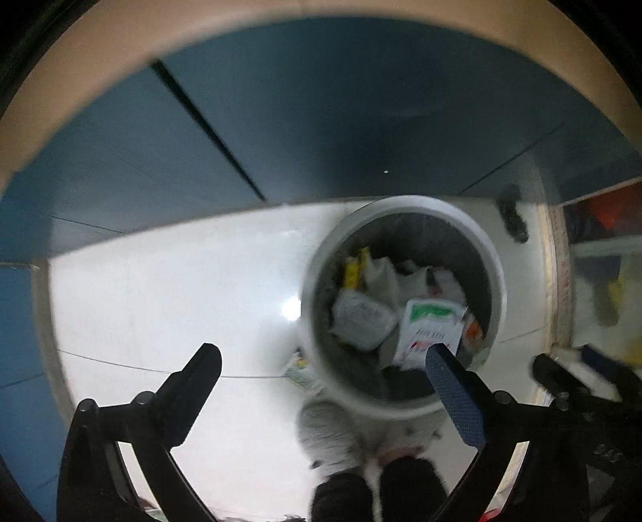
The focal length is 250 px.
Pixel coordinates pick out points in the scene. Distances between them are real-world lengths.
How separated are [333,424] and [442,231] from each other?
1.550ft

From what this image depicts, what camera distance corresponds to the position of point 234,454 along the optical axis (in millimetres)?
534

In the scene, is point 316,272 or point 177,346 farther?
point 177,346

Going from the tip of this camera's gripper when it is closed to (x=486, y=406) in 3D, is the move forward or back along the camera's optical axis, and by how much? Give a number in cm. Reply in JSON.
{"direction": "back", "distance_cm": 6.7}

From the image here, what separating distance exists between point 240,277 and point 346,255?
30.1cm

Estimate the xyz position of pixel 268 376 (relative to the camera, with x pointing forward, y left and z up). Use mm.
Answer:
(546, 125, -254)

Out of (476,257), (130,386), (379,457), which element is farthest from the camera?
(130,386)

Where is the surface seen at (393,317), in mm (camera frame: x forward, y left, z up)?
(330, -103, -64)

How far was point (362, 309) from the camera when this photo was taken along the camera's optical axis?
13.50 inches

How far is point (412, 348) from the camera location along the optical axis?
0.921ft

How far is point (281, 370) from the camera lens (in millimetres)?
547

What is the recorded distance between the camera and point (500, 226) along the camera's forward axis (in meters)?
0.541

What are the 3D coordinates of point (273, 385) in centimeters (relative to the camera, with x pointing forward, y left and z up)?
(54.3, 11.2, -27.6)

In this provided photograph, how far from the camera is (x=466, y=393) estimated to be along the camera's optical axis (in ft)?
0.243

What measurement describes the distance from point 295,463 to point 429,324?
1.892 ft

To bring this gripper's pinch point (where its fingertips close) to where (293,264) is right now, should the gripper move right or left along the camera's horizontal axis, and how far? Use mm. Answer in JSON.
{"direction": "left", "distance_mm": 60}

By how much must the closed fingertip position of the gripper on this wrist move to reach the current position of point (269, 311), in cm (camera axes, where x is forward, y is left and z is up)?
(42.0, 11.5, -5.6)

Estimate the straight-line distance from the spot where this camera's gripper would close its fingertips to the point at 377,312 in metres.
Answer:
0.224

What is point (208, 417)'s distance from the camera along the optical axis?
53.9 centimetres

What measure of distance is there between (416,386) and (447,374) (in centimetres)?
24.5

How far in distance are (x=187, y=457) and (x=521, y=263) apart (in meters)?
1.194

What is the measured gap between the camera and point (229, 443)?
535 millimetres

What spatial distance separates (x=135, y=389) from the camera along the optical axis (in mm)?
553

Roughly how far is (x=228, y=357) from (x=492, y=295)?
0.565 meters

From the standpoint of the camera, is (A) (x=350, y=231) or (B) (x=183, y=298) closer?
(A) (x=350, y=231)

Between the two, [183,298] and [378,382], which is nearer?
[378,382]

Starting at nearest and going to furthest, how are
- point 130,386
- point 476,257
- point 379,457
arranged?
1. point 476,257
2. point 379,457
3. point 130,386
